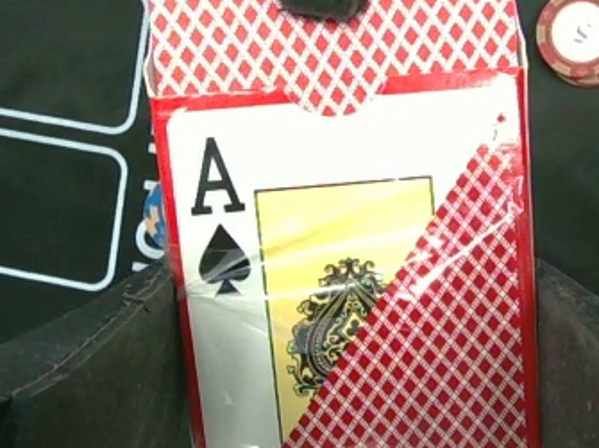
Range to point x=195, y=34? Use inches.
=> 4.8in
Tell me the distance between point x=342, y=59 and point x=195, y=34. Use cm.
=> 2.6cm
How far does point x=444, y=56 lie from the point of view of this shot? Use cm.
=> 11.9cm
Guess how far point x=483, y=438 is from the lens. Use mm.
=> 40mm
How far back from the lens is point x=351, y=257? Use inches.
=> 4.8in
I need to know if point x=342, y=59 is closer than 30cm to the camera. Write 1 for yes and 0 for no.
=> 1
